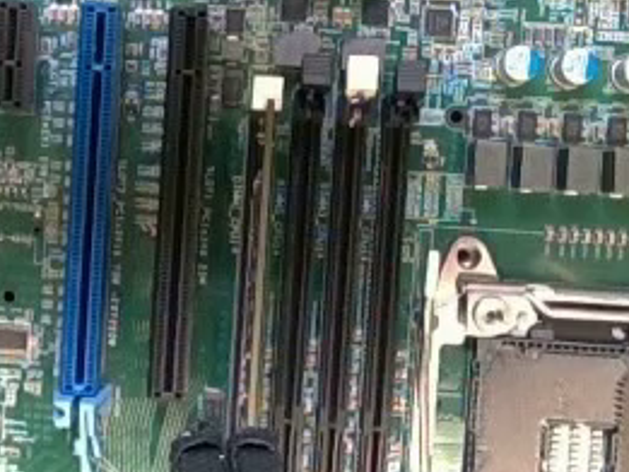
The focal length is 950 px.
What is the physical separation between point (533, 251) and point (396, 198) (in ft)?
0.115

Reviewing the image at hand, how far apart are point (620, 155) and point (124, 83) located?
0.114 metres

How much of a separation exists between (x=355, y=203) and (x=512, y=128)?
0.041 meters

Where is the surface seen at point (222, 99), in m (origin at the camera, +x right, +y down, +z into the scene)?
(-0.022, -0.032, 0.222)

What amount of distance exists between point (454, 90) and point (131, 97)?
75mm

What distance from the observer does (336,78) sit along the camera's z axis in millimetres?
224

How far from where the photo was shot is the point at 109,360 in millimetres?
224

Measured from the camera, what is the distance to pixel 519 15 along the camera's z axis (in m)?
0.228

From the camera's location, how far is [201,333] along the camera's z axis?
225 mm

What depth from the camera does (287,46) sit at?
0.218 m

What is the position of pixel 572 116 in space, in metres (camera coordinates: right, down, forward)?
(0.058, -0.028, 0.230)

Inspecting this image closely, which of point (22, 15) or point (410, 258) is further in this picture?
point (410, 258)

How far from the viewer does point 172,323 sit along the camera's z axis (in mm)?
216

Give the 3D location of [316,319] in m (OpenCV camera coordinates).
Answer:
(0.000, 0.019, 0.226)

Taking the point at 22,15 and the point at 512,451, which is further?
the point at 512,451

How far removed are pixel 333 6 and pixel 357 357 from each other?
0.082m

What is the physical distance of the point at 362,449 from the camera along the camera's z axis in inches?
8.94

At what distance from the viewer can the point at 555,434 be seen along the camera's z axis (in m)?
0.235

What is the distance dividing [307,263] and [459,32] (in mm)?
64

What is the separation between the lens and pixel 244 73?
0.730 feet
